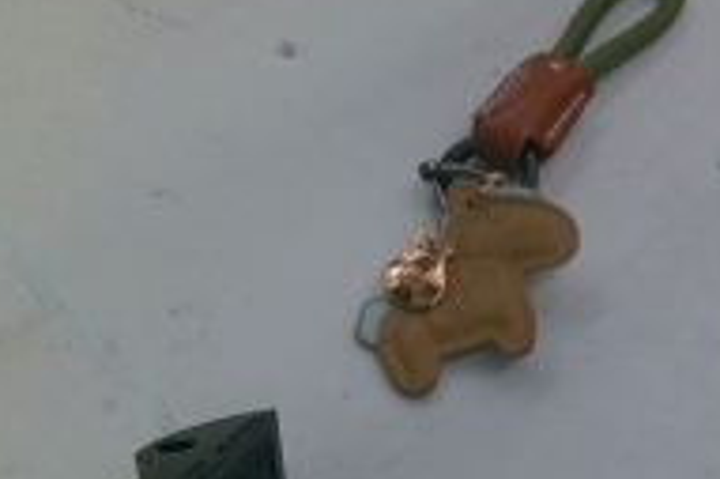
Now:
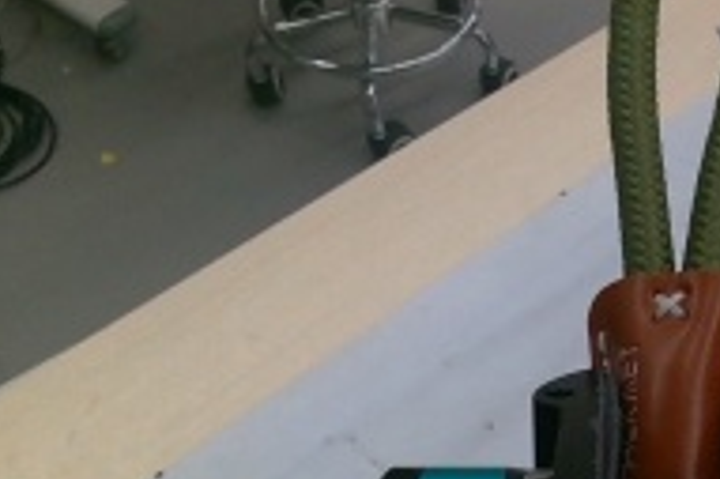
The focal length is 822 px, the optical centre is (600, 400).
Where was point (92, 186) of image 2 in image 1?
out of view
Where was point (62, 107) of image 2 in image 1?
out of view
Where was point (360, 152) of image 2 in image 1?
hidden
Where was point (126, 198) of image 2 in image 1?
out of view
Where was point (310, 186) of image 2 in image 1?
hidden
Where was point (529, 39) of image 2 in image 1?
out of view
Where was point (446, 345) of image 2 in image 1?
out of view
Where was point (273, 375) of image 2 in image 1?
out of view
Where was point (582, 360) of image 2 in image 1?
out of view
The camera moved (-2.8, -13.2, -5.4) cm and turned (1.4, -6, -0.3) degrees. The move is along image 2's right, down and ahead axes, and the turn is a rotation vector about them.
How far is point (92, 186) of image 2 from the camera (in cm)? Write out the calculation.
In image 1: out of view, so can't triangulate
Estimated depth ≈ 113.9 cm
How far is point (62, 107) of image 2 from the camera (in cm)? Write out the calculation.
In image 1: out of view, so can't triangulate
Estimated depth ≈ 120.2 cm
